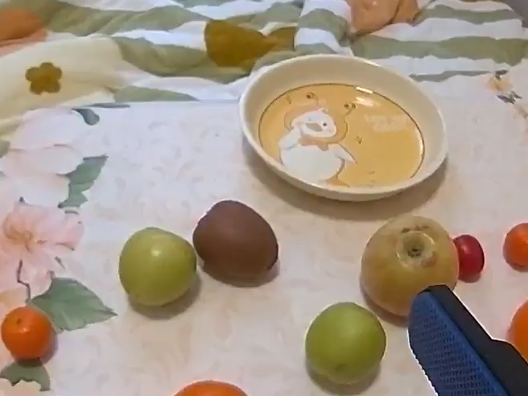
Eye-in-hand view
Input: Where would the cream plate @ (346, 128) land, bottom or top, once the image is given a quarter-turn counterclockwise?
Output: top
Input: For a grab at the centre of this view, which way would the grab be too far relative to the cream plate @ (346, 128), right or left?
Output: left
